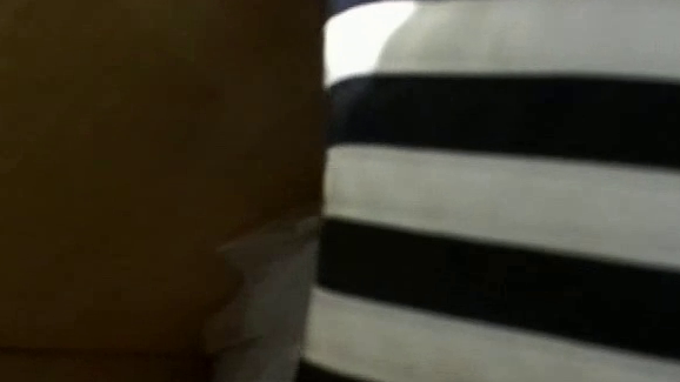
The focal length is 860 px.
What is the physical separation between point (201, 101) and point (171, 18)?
23 millimetres

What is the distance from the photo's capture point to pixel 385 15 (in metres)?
0.109

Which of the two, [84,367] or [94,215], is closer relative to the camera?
[94,215]

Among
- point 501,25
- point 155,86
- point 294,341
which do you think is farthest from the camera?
point 294,341

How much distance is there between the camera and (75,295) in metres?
0.194

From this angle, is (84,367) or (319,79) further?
(84,367)

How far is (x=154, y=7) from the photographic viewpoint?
0.139m

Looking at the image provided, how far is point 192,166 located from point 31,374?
6.2cm

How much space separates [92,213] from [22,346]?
0.144 ft

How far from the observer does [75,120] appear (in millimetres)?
152

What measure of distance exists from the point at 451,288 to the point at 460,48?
0.030 m

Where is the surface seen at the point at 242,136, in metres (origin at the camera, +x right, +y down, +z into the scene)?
(-0.019, -0.011, 0.178)

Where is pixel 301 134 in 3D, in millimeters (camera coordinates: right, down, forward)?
(-8, -12, 187)

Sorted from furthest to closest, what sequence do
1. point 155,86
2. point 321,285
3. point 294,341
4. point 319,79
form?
1. point 294,341
2. point 319,79
3. point 155,86
4. point 321,285

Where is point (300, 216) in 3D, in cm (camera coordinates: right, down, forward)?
(-0.9, 0.6, 21.2)

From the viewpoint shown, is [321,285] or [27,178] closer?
[321,285]

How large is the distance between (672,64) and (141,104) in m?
0.095

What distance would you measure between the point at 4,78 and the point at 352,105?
0.185 feet

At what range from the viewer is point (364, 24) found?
0.111 meters

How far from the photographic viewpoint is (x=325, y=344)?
123 millimetres

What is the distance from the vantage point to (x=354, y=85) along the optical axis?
0.113m

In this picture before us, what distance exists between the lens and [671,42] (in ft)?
0.299

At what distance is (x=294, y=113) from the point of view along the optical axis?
7.06 inches
